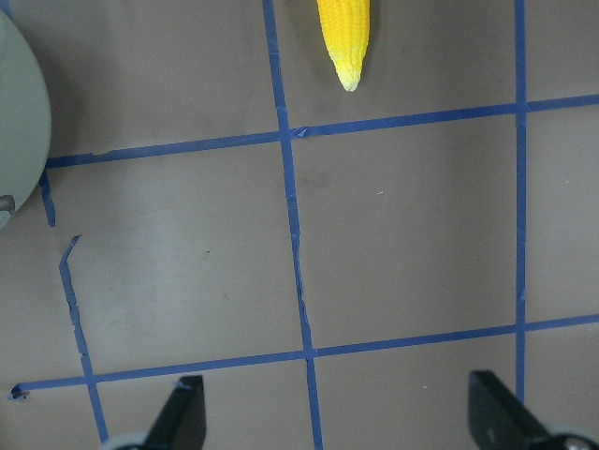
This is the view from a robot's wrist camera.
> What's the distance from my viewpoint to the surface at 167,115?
about 0.423 meters
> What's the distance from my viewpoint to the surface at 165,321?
about 0.469 meters
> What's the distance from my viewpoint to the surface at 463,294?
about 0.475 meters
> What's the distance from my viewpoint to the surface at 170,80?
about 0.415 meters
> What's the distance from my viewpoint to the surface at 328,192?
about 0.445 meters
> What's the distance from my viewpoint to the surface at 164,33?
about 0.406 meters
